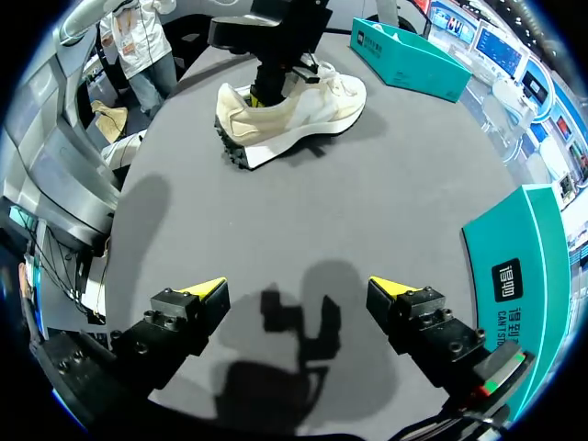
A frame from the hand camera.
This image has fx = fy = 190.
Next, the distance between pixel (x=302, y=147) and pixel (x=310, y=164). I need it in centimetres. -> They're about 3.7cm apart.
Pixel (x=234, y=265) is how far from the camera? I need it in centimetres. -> That's 22.1cm.
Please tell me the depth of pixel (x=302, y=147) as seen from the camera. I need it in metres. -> Looks like 0.297m.
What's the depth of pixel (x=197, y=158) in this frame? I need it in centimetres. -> The camera is 29.1cm from pixel (x=197, y=158).
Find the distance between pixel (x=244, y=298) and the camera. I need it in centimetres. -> About 20.4cm from the camera.
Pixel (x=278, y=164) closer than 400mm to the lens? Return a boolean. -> true
